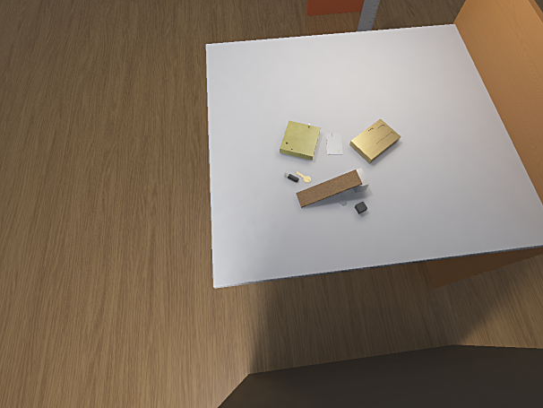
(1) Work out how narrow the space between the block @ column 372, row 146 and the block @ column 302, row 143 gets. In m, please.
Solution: roughly 0.109 m
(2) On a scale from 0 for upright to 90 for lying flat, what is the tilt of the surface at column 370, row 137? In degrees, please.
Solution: roughly 90°
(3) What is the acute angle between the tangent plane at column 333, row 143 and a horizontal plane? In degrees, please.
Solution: roughly 0°
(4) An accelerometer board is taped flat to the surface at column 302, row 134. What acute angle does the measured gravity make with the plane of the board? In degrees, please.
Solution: roughly 90°
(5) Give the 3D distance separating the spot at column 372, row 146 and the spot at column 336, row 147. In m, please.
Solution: roughly 0.119 m
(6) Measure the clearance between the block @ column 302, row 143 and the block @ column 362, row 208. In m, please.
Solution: roughly 0.211 m
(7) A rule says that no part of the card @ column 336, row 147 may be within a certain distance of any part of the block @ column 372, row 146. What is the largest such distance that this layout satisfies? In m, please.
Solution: roughly 0.025 m
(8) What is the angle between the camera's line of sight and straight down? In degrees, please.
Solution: roughly 22°
